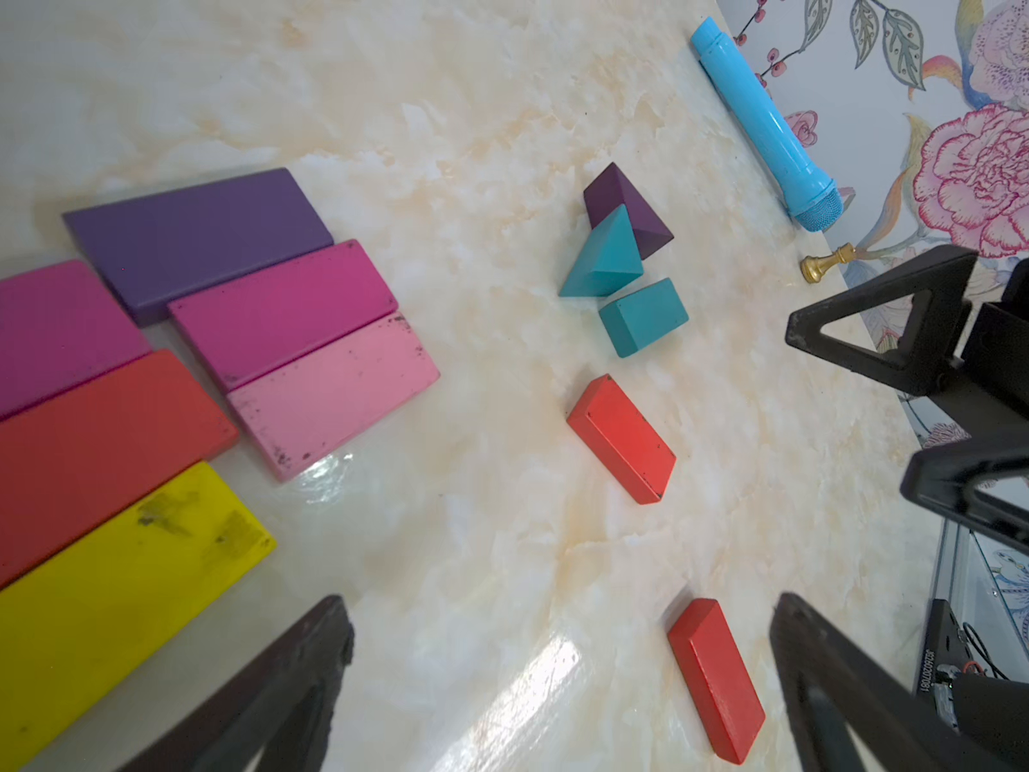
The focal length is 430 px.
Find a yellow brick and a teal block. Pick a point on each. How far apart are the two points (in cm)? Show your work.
Yellow brick: pixel (53, 641), depth ≈ 9.5 cm
Teal block: pixel (640, 317), depth ≈ 25.0 cm
Gap in the image plane ≈ 17.9 cm
Depth gap = 25.0 − 9.5 = 15.5 cm
Total distance = √(gap in the image plane² + depth gap²) = √(17.9² + 15.5²) = 23.7 cm
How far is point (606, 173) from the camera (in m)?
0.255
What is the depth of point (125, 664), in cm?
10.0
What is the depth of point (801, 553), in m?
0.314
